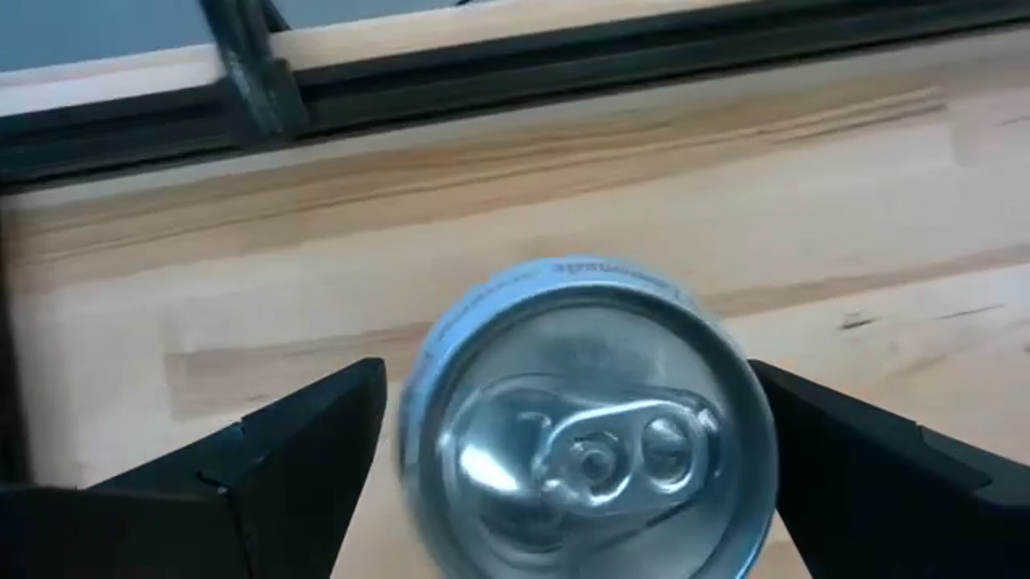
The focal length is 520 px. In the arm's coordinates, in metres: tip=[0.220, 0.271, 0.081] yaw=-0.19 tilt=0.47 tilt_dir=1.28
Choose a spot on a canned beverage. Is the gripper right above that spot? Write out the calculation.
Canned beverage: at (588, 435)
Spot straight below the gripper: (566, 384)
Error right in the image ≈ -0.001 m
Error up in the image ≈ -0.006 m
Image right, in the arm's axes = (cos(yaw), sin(yaw)) = (cos(-0.19), sin(-0.19)) = (0.982, -0.189)
Image up, in the arm's axes = (-sin(yaw), cos(yaw)) = (0.189, 0.982)
Move = error right · image right + error up · image up = -0.001 · (0.982, -0.189) + (-0.006) · (0.189, 0.982) = (-0.002, -0.006) m
Target = tip + move = (0.220, 0.271) + (-0.002, -0.006) = (0.218, 0.265) m
Distance to move = √((-0.002)² + (-0.006)²) = 0.006 m
Lined up (within 0.02 m)? 0.006 < 0.02, so yes
